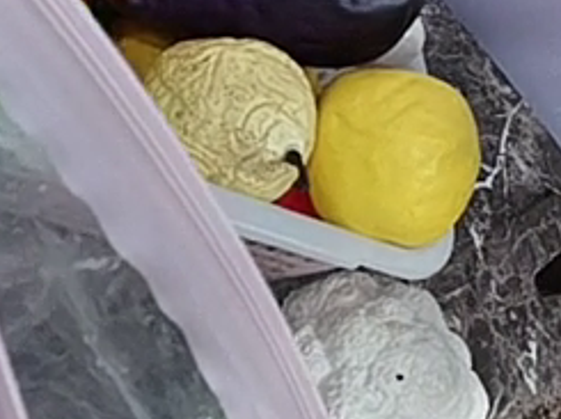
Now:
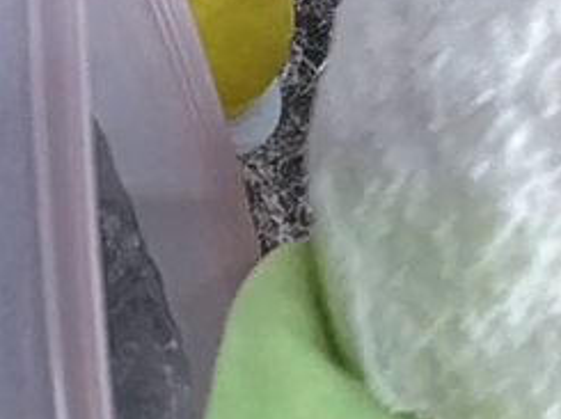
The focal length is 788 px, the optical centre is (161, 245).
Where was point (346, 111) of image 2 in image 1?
moved
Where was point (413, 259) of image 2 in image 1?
moved
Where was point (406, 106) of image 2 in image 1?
moved
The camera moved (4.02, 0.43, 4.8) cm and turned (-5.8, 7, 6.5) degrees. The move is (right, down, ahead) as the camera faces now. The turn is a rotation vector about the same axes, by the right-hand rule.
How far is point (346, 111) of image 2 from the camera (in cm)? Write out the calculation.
Same point in image 1: it moved, so can't triangulate
Depth by eye ≈ 7.5 cm
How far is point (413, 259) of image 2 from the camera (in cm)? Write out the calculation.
Same point in image 1: it moved, so can't triangulate
Depth by eye ≈ 7.2 cm
